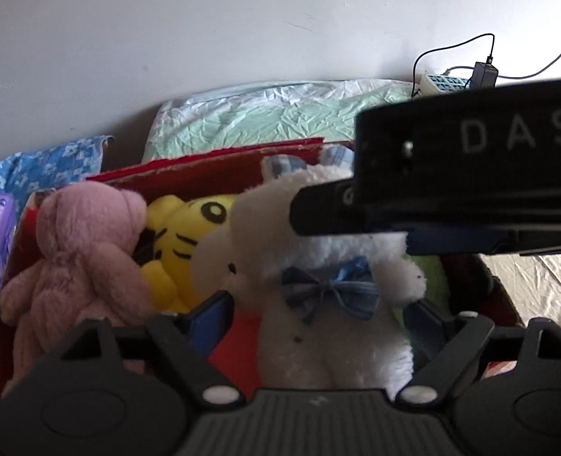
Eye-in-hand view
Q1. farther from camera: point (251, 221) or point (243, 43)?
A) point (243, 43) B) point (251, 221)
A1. A) point (243, 43)

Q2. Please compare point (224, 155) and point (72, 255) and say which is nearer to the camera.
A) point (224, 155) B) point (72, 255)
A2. B) point (72, 255)

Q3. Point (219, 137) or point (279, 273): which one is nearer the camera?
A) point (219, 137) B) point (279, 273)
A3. B) point (279, 273)

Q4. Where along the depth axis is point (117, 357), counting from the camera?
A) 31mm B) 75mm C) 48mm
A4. B) 75mm

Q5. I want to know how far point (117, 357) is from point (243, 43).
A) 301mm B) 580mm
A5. B) 580mm

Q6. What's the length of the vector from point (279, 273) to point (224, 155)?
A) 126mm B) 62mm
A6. A) 126mm

